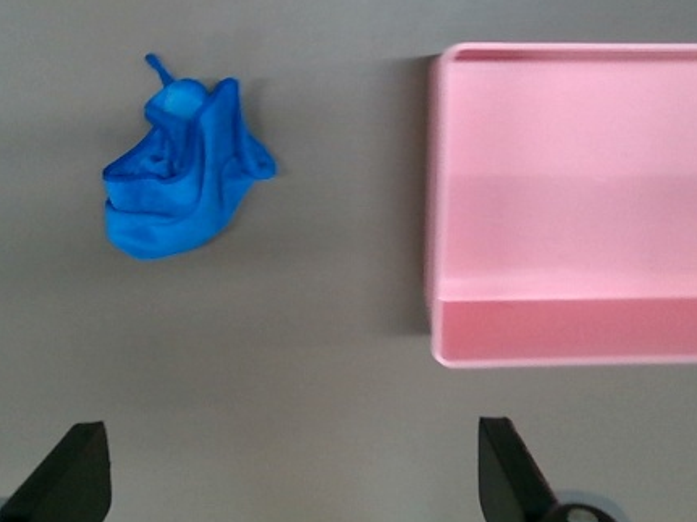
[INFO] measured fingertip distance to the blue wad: 0.360 meters
